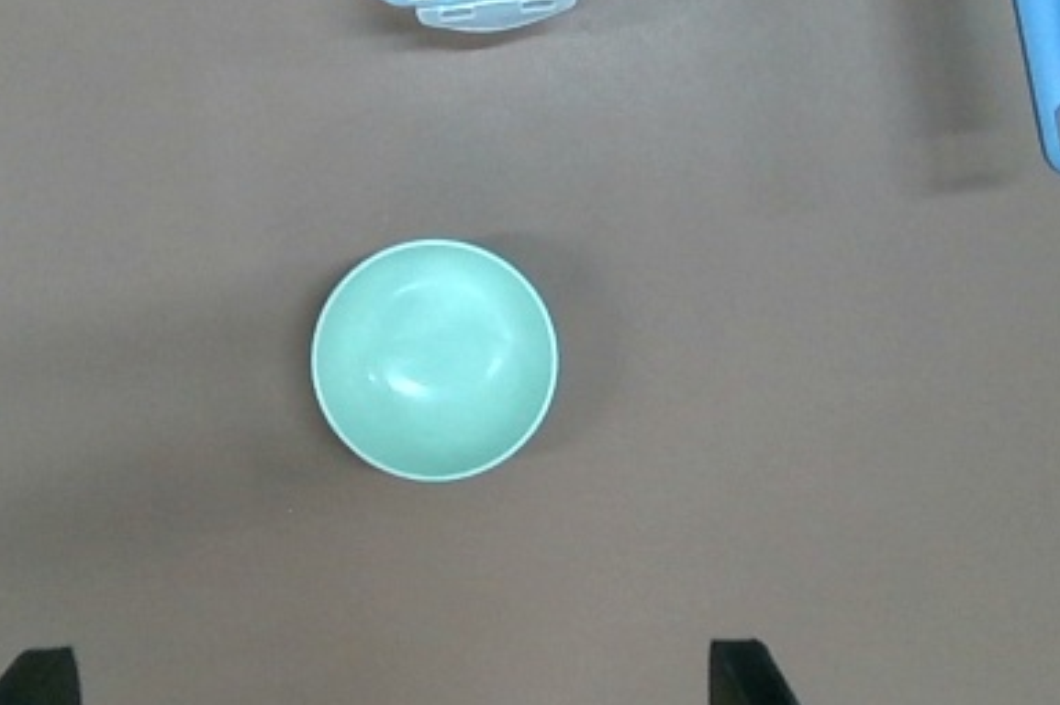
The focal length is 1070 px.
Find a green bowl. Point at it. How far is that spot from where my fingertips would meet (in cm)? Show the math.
Where the fingertips would meet: at (396, 662), depth ≈ 16.4 cm
Green bowl: at (433, 340), depth ≈ 62.5 cm
Ahead = object depth - fingertip depth = 62.5 - 16.4 = 46.1 cm
Right of the fingertips ≈ -0.9 cm
Down from the fingertips ≈ -2.1 cm
Distance = √(ahead² + right² + down²) = √(46.1² + (-0.9)² + (-2.1)²) = 46.2 cm
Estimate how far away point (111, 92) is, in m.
0.613
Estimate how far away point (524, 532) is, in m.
0.646
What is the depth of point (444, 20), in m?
0.556
